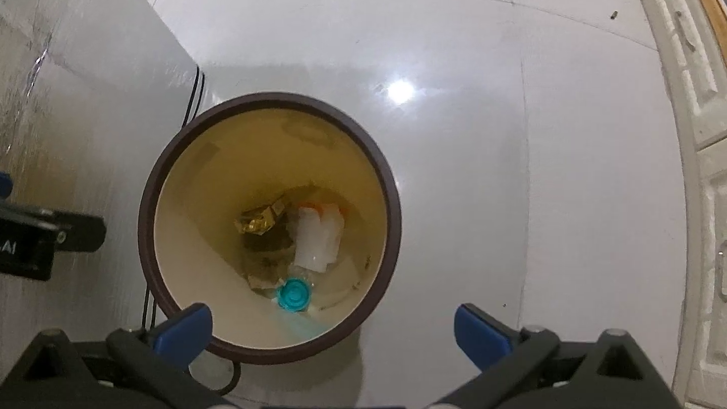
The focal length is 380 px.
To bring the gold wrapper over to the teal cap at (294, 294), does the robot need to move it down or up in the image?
down
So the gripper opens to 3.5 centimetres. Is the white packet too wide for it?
Yes.
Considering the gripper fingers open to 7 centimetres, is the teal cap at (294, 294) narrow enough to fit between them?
Yes.
